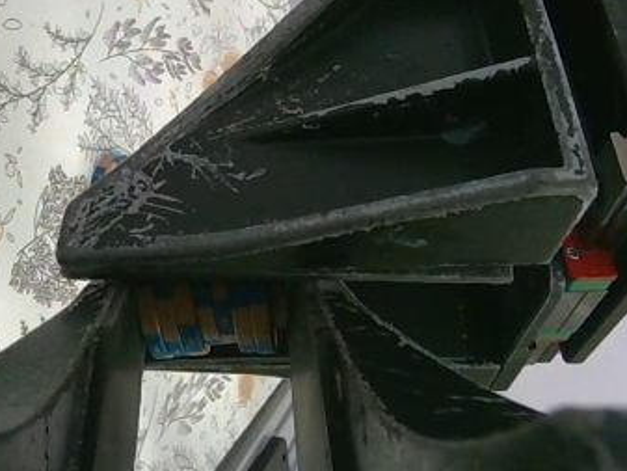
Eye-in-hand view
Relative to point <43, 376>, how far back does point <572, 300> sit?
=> 50 millimeters
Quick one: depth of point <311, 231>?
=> 109 millimeters
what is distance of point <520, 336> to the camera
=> 145 millimeters
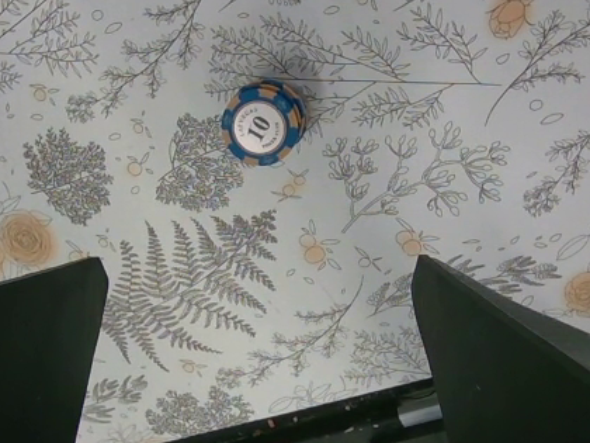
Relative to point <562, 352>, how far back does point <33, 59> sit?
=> 232 millimeters
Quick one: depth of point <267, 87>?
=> 276 millimeters
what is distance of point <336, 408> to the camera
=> 385 millimeters
